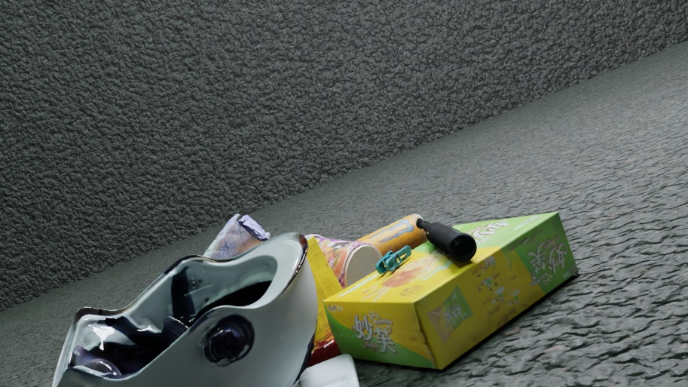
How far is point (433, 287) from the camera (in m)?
0.665
